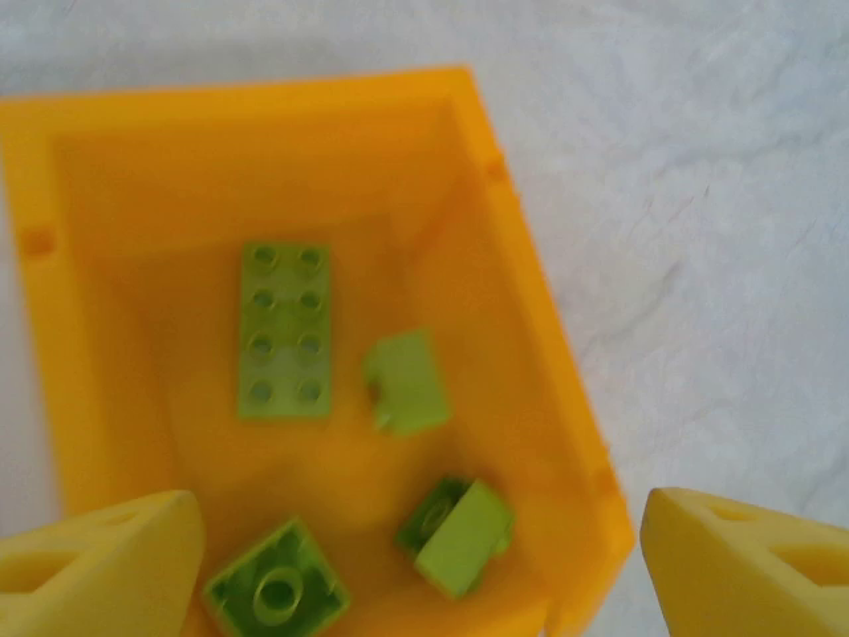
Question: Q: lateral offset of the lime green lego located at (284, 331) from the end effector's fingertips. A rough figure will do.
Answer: Looks like 5 cm left.

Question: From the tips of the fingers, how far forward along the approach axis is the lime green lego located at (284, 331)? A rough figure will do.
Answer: 9 cm along the approach axis.

